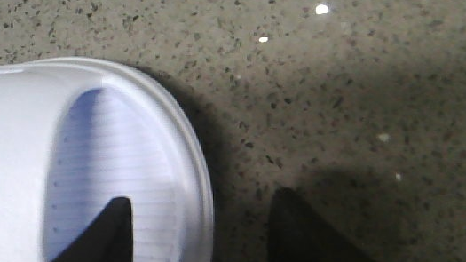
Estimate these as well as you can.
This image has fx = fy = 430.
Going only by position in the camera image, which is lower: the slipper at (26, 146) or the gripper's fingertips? the gripper's fingertips
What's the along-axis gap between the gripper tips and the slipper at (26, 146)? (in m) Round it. 0.03
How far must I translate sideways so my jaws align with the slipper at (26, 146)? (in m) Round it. 0.06 to the left
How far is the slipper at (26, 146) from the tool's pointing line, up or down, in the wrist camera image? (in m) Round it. 0.01 up
